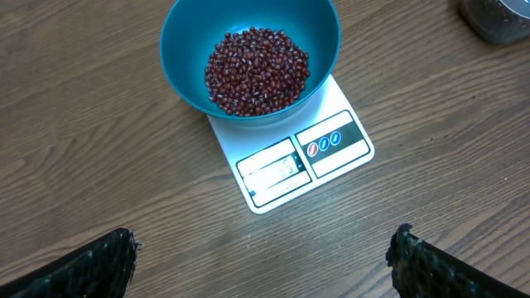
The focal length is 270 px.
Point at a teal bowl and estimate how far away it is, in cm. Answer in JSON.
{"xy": [201, 19], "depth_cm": 28.4}
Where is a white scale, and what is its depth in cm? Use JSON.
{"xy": [287, 156], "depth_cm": 29.6}
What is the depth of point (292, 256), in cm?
28.6
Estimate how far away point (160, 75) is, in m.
0.36
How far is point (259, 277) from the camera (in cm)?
28.3
